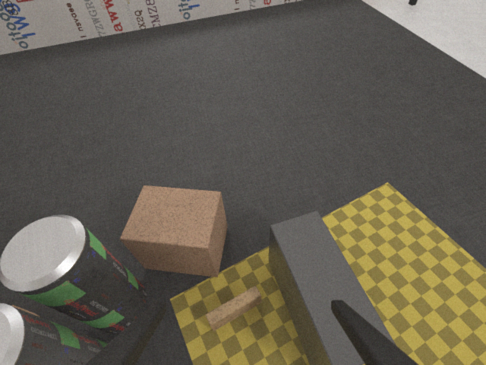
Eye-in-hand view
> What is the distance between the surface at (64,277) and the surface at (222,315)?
133 mm
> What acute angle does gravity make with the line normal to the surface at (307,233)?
0 degrees
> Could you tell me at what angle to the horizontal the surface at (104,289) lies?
90 degrees
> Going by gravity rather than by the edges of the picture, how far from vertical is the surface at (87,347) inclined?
0 degrees
